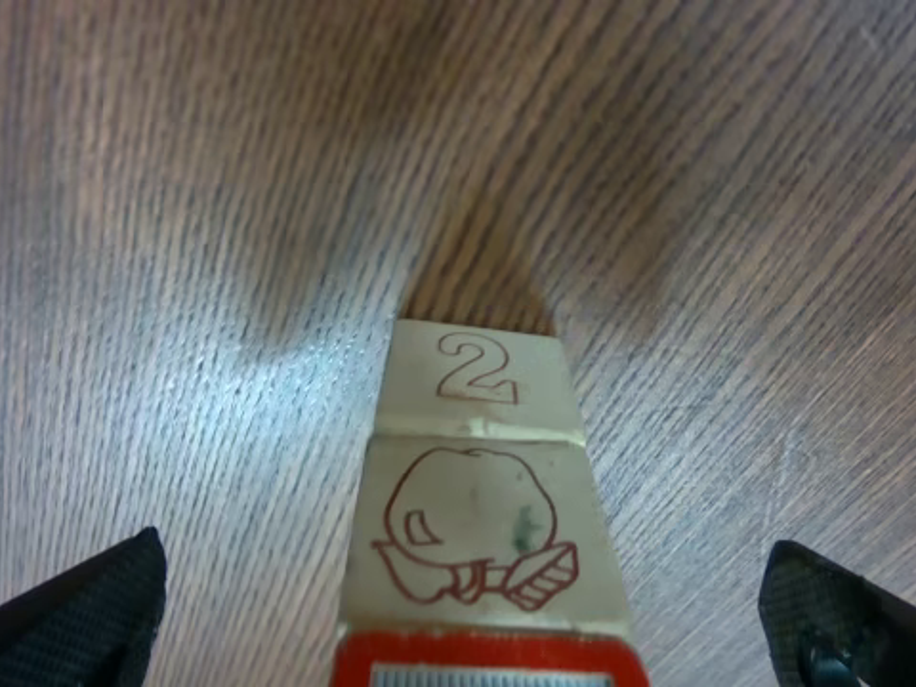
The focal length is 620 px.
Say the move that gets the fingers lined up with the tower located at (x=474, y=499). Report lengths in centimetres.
right by 0.2 cm, up by 2.0 cm

